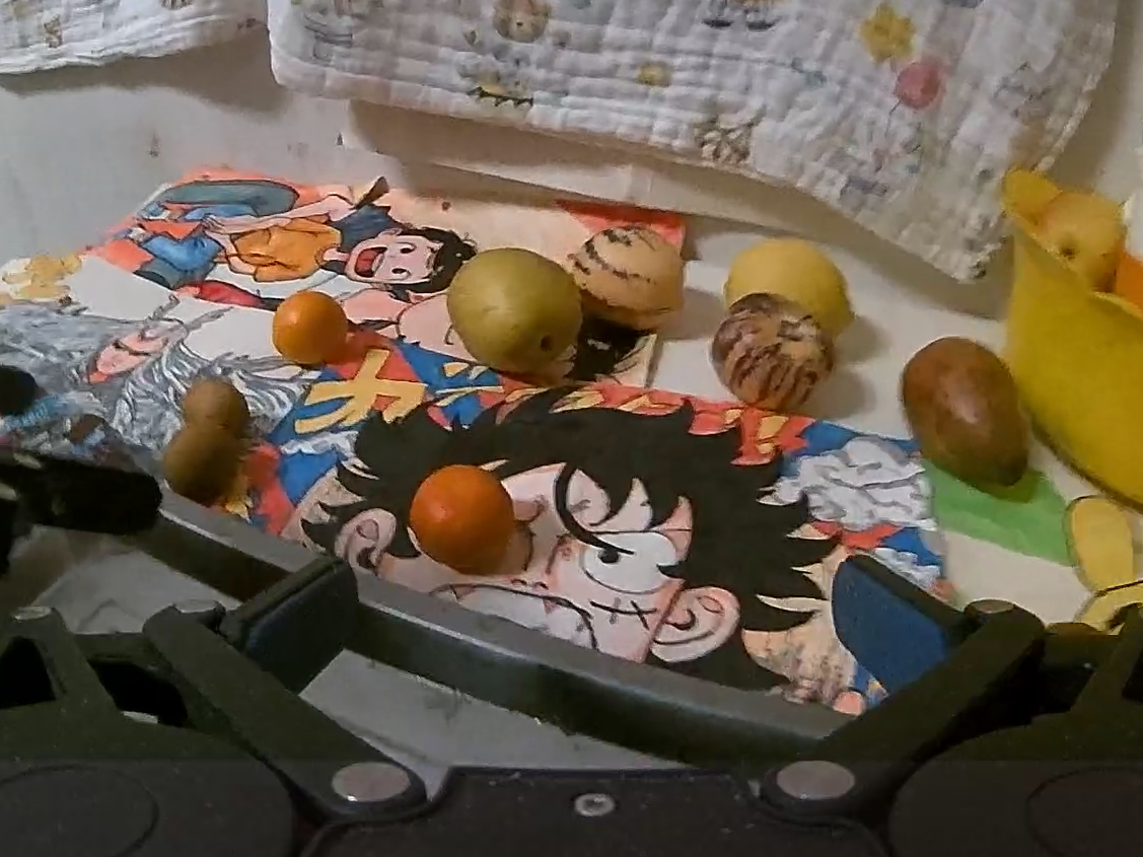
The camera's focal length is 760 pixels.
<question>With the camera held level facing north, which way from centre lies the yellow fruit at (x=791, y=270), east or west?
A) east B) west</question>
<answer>A</answer>
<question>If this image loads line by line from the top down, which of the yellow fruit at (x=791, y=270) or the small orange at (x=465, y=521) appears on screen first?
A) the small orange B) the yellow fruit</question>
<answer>B</answer>
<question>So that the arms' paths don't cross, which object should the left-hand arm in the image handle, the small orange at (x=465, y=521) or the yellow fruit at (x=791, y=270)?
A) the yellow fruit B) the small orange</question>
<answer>B</answer>
